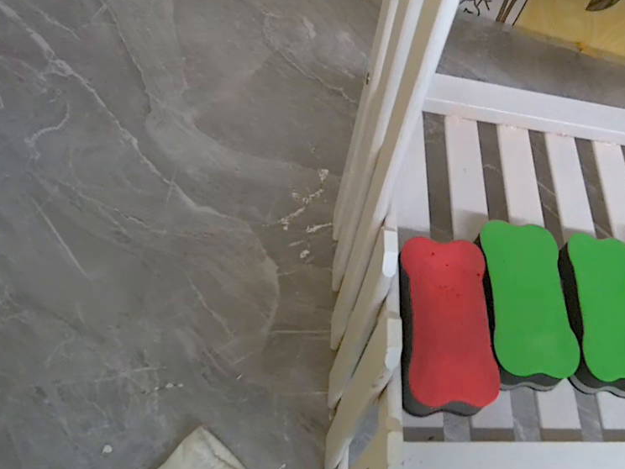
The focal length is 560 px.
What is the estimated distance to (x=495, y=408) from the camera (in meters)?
0.22

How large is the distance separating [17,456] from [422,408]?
0.23 m

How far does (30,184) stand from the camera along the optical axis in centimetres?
41.4

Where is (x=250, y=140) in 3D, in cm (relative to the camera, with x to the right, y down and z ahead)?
(-4.2, -6.6, 45.3)

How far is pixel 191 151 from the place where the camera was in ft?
1.45

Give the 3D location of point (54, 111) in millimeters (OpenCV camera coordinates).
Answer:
(-172, -79, 446)

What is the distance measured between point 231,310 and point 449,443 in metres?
0.20

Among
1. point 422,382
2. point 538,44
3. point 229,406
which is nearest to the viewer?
point 422,382

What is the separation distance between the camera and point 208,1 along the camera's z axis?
1.722ft

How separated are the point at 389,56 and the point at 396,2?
0.068ft

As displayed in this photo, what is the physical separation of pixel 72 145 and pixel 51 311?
0.381 ft

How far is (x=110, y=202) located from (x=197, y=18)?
18.4cm

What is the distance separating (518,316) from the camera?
8.84 inches

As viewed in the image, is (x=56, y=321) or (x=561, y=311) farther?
(x=56, y=321)

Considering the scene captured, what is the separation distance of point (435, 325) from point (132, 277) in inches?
9.09

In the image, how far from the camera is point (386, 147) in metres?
0.23

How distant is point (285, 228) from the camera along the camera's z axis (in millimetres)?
417

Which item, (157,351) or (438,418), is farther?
(157,351)

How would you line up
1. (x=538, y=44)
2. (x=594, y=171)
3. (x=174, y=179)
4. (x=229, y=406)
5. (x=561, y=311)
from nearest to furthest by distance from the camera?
(x=561, y=311) → (x=594, y=171) → (x=229, y=406) → (x=174, y=179) → (x=538, y=44)

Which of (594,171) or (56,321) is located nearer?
(594,171)

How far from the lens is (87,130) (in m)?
0.44

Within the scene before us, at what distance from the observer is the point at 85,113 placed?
1.468ft

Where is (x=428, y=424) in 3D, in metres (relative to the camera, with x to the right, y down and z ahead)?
(0.047, 0.071, 0.218)
